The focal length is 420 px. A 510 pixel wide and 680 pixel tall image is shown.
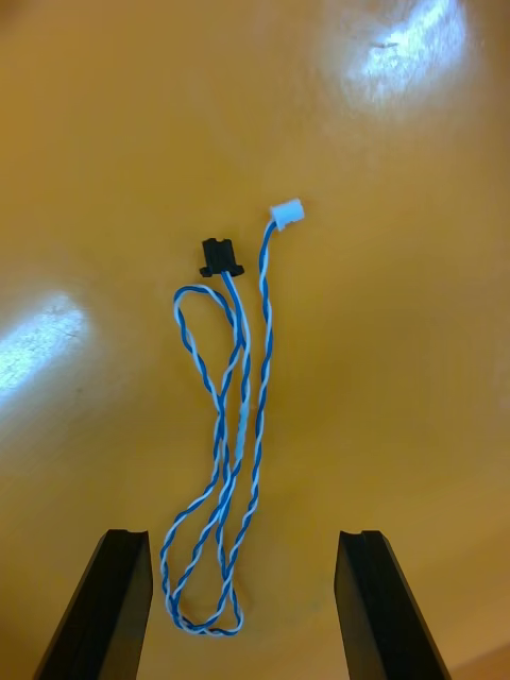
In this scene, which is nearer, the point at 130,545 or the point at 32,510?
the point at 130,545

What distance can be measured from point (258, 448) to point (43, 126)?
116 mm

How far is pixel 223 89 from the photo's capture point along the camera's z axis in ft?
0.368

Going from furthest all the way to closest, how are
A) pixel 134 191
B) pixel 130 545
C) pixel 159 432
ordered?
pixel 159 432
pixel 134 191
pixel 130 545

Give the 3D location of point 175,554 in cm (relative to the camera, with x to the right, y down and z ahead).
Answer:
(-2.6, 7.9, 15.4)

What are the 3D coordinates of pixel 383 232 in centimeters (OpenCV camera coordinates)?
(4.0, -3.1, 12.2)

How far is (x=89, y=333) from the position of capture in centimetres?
13.2

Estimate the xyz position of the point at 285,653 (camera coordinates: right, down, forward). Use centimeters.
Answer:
(1.6, 12.6, 16.6)

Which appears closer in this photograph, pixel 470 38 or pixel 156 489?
pixel 470 38

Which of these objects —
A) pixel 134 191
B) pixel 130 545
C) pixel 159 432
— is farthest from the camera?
pixel 159 432

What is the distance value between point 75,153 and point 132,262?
3.4cm

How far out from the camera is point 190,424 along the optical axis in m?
0.140

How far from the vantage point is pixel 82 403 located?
13.9 centimetres

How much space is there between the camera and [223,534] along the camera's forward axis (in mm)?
151

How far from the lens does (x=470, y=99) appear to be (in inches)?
4.40

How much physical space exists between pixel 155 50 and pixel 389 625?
14.2 cm

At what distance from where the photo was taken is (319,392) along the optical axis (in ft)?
0.446

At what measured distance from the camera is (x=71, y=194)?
12.0 centimetres

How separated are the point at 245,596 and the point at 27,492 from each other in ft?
0.295

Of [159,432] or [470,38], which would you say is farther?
[159,432]

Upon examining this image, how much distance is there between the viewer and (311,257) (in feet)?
0.408

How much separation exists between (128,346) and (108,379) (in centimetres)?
1.3
